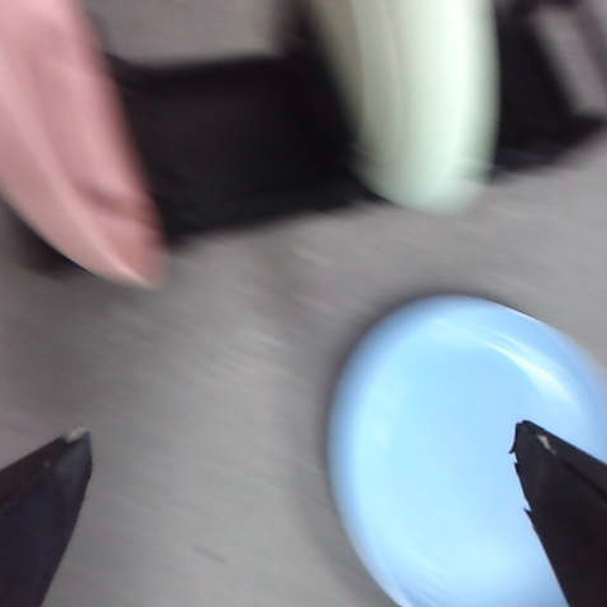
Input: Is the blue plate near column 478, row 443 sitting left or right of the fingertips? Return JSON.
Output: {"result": "right"}
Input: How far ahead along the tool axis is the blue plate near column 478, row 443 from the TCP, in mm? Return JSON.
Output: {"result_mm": 215}
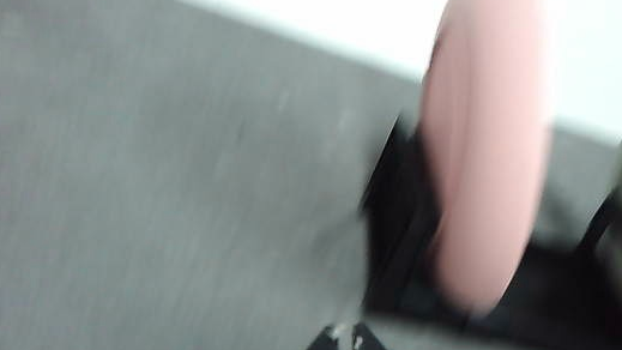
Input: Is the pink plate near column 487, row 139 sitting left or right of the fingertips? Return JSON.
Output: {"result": "right"}
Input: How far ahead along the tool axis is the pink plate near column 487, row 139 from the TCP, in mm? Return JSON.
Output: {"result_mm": 146}
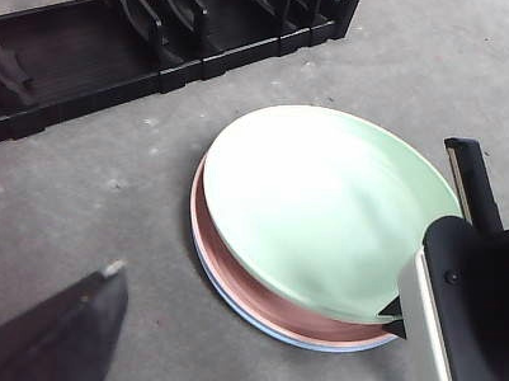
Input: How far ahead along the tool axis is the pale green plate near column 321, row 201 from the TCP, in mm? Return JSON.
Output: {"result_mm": 303}
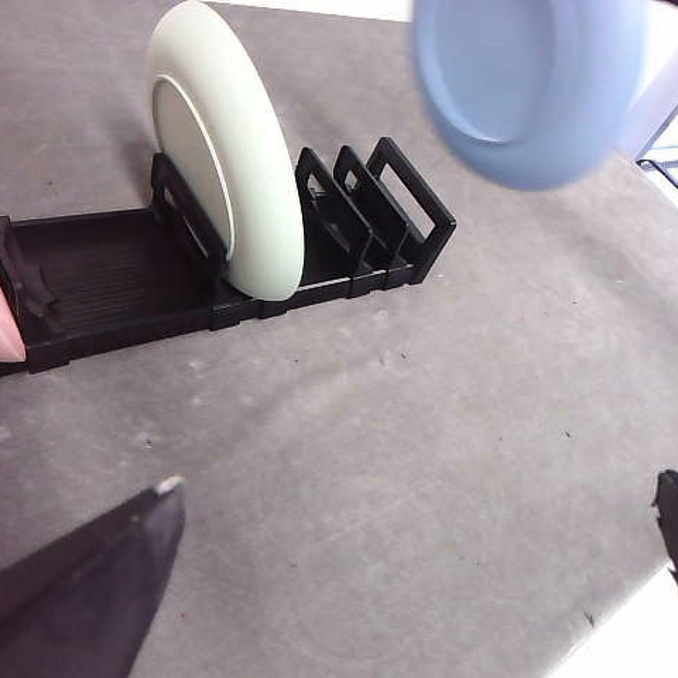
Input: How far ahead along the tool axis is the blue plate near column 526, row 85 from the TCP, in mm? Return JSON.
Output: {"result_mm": 268}
